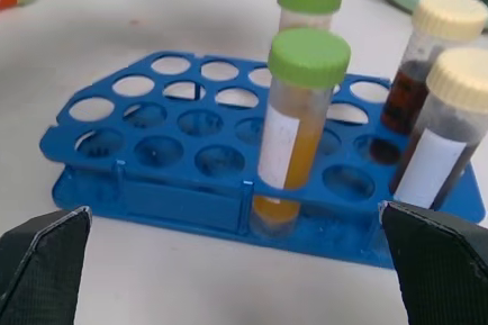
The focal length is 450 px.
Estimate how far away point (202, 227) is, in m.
0.258
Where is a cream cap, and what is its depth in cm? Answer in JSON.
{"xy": [473, 80], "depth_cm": 17.2}
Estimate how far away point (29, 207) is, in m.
0.278
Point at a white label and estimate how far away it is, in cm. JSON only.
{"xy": [436, 154], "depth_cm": 19.5}
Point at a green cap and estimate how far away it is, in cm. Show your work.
Pixel: (308, 57)
Edge pixels: (270, 51), (348, 64)
Size in the image = sqrt((348 - 270)**2 + (64 - 51)**2) = 79 px
Physical size ~ 3.2 cm
Depth = focal length * physical size / size in the image = 450 * 3.2 / 79 = 18.2 cm
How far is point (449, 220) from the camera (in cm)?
8.1
